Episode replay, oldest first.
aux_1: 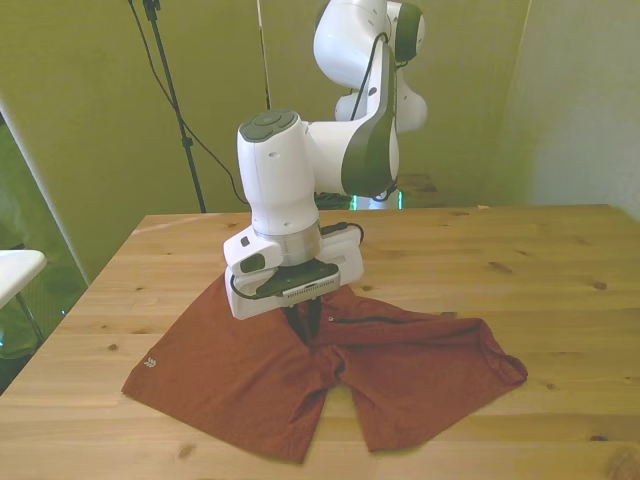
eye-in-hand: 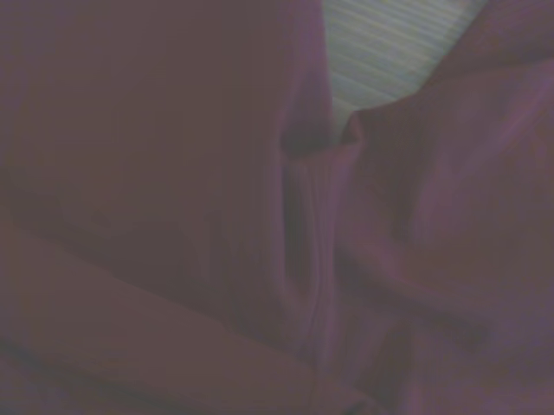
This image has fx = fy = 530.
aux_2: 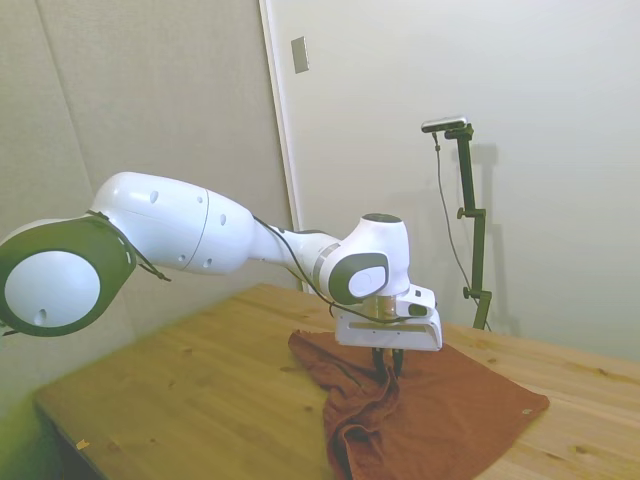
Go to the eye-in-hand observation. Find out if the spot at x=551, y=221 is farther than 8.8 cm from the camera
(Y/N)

Y

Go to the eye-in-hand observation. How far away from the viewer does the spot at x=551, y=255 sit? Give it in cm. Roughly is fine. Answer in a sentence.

The camera sees the spot at x=551, y=255 at a depth of 17 cm.

